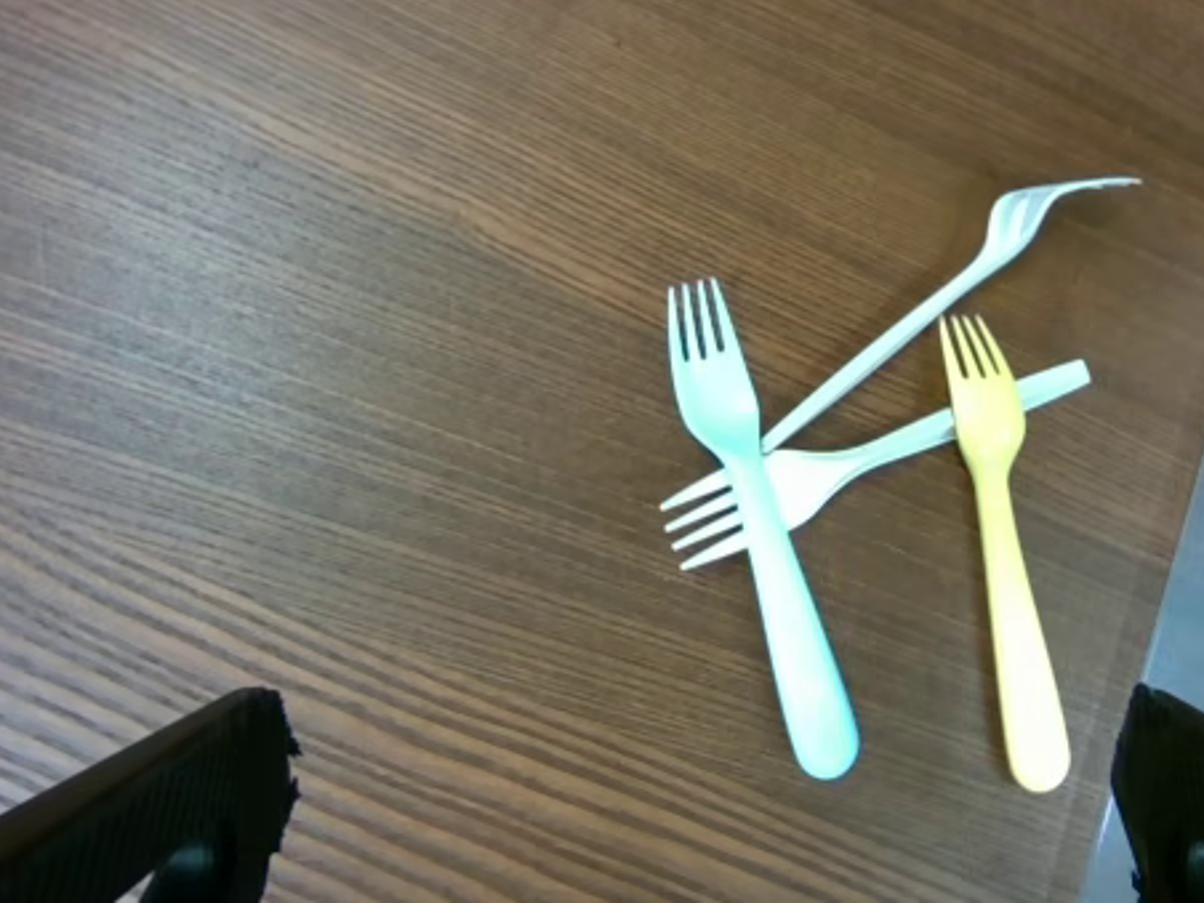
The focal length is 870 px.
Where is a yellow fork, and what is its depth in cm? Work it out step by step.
Pixel: (981, 379)
Edges: (973, 319), (1049, 790)
Span in pixels = sqrt((1049 - 973)^2 + (790 - 319)^2) = 477 px
Real span: about 15.7 cm
Depth = focal length * real span / span in pixels = 870 * 15.7 / 477 = 28.6 cm
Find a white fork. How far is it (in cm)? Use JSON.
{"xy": [808, 472], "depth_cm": 27.3}
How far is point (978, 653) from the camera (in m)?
0.286
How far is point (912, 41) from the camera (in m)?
0.310
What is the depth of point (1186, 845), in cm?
8.2
